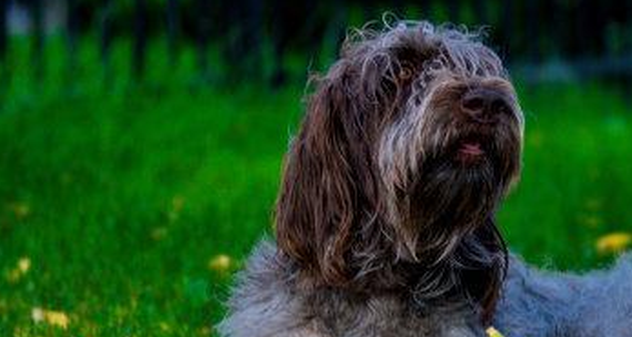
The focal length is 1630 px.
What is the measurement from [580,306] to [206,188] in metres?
3.53

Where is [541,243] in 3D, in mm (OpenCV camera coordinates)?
(1038, 344, 7444)

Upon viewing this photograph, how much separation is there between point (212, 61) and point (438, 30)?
6.42 meters

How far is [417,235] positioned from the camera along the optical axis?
4.24 meters

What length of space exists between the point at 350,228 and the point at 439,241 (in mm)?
240

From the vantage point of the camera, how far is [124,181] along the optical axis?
8270mm

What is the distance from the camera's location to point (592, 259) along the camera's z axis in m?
7.16

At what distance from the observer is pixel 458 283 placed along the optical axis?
4.44m

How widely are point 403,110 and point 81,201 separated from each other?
3.81 meters

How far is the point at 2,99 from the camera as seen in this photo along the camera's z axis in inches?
360

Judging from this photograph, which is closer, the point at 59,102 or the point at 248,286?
the point at 248,286

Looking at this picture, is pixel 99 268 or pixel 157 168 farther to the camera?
pixel 157 168

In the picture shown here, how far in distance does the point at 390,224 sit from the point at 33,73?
5620 mm

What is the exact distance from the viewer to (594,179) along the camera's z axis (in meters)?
8.86

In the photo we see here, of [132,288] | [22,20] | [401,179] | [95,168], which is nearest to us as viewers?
[401,179]

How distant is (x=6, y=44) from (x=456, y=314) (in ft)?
17.8

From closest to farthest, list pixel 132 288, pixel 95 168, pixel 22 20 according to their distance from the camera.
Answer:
pixel 132 288, pixel 95 168, pixel 22 20

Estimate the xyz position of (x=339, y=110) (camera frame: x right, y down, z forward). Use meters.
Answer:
(0.06, -0.16, 4.39)

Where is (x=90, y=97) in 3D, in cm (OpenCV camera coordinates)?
(-131, -41, 956)

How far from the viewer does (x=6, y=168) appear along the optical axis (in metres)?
8.23

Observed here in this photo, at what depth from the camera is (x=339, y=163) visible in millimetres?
4346

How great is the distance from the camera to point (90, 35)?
15.3m

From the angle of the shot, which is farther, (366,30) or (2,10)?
(2,10)
